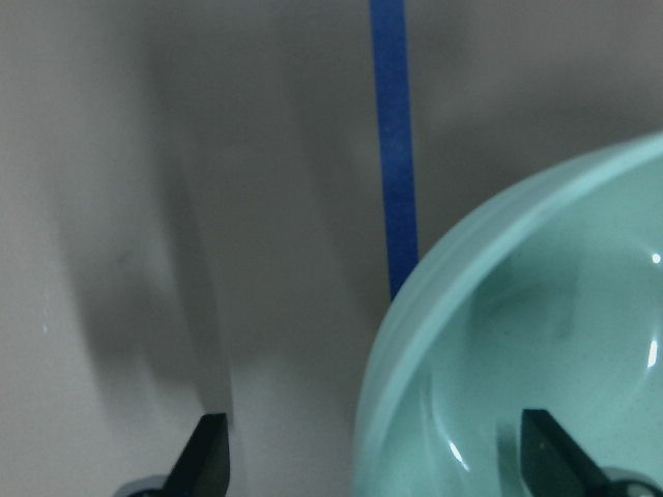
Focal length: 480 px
Give me the range from the camera to the green bowl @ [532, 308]. In centimetres, please.

15.4

For a straight-on approach to the green bowl, what lateral and vertical repositioning does the gripper need first (centimetres)? Positive means right and up.

(+5.1, +3.9)

